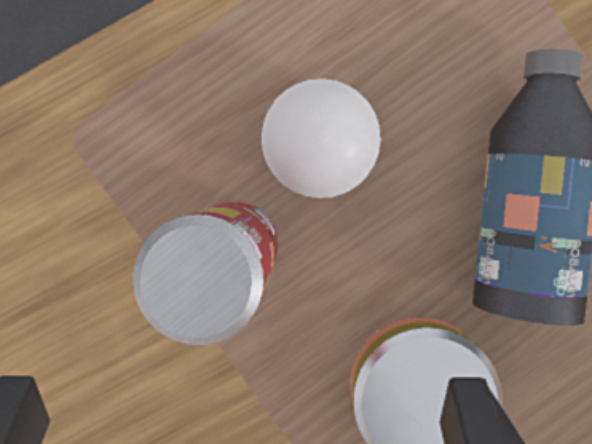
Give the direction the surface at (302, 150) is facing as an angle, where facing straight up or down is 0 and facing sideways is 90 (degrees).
About 23 degrees
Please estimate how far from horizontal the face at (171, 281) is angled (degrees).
About 0 degrees
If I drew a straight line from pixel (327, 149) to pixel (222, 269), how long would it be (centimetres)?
About 9.6 cm
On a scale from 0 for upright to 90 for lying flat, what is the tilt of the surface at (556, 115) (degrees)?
About 58 degrees
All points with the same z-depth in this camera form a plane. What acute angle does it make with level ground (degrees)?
About 5 degrees
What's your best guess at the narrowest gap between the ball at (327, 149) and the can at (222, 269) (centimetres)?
About 2.2 cm
